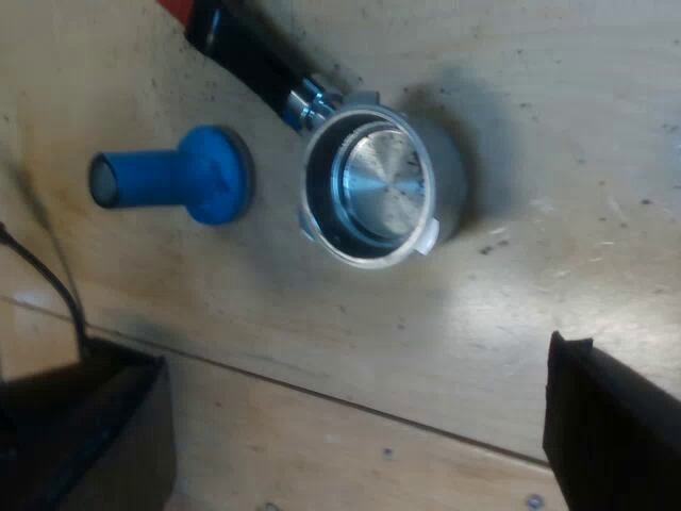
Along the camera's optical axis, how much farther is the spot at (72,284) than the spot at (577,282) in centimeters? 23.5 cm.
Along the camera's optical axis, how much farther is the spot at (172,151) than the spot at (615,372) in centimeters? 22.4 cm.
Along the camera's optical axis, how much farther is the spot at (180,323) than the spot at (303,408) in centimeters? 6.0 cm.
How far does the camera sit from the spot at (305,196) in centimeters? 25.2 cm.
The spot at (303,408) to the spot at (72,284), how far in centimeters? 22.8 cm.
Please estimate how far the spot at (180,323) lies from the spot at (615,372). (in centimeters) 32.6 cm.
